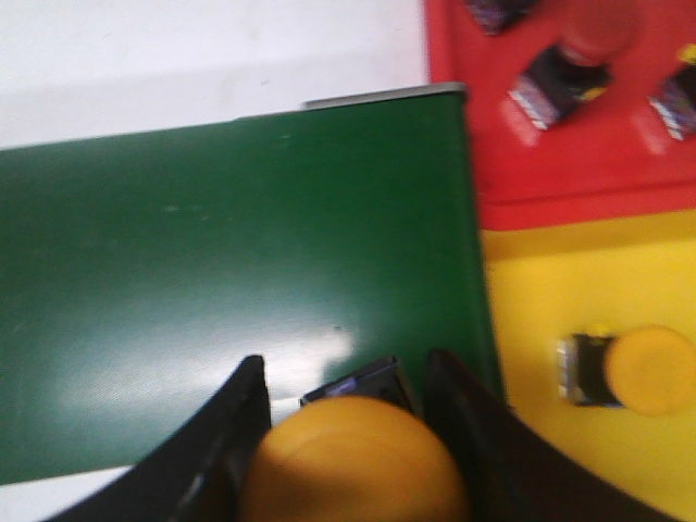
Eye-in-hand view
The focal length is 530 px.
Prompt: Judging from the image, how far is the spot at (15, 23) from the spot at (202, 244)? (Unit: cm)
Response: 23.6 cm

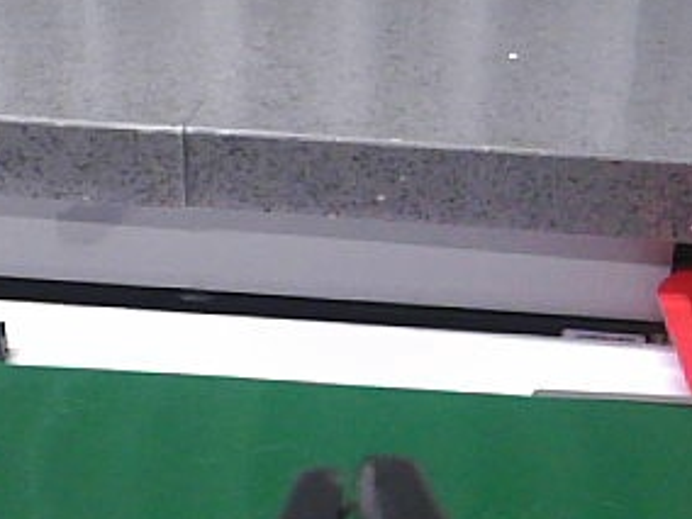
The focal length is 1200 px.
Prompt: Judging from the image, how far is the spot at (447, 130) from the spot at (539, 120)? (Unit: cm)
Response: 4.8 cm

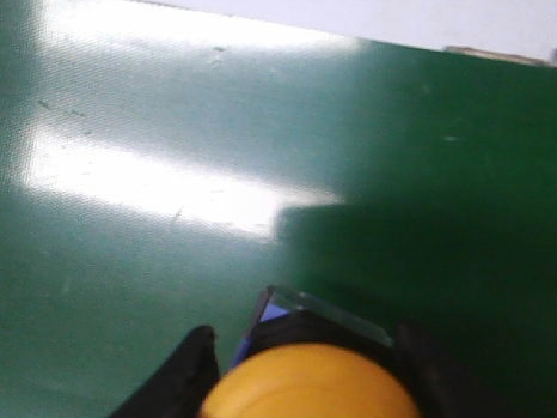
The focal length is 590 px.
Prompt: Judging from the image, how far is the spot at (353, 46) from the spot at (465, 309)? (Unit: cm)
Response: 9.2 cm

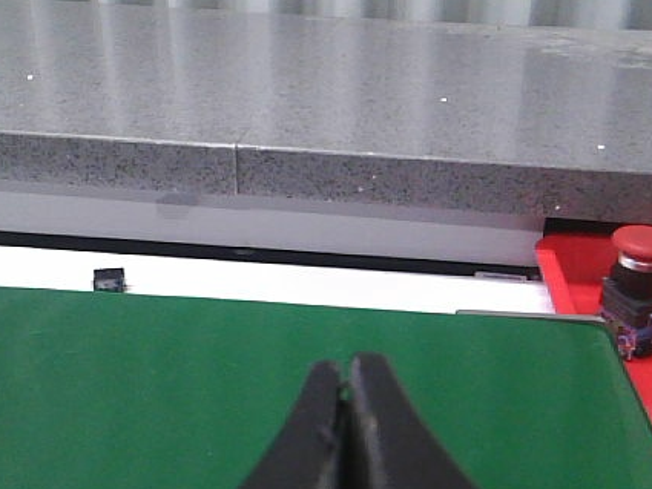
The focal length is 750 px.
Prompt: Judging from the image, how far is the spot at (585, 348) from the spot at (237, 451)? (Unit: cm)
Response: 17.2 cm

